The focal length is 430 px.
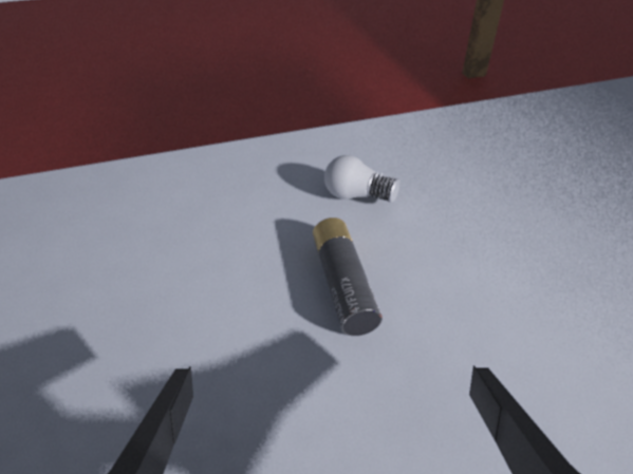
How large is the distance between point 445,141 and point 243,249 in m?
0.191

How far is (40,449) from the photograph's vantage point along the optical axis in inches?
7.18

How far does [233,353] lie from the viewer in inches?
8.39

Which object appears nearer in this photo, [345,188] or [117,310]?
[117,310]

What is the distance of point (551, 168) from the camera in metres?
0.318

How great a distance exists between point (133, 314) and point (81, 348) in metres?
0.029

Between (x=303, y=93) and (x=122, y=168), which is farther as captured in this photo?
(x=303, y=93)

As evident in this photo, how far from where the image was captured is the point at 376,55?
2.601 metres

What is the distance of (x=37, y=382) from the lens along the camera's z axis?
0.205 metres

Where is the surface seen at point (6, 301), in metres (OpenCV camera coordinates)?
(-0.172, 0.036, 0.242)

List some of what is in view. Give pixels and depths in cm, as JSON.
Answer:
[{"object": "bulb", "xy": [358, 181], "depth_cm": 27.9}, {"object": "battery", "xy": [346, 279], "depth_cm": 21.8}]

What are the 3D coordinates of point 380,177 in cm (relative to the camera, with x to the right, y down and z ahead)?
(4.2, -3.8, 28.0)

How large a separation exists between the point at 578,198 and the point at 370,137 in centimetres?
15.9

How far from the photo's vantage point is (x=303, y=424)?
186 mm

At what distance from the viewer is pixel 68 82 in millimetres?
2441

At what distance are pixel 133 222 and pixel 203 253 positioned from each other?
0.061m

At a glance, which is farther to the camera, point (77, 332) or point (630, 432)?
point (77, 332)

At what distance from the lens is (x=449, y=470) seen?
17.0 centimetres
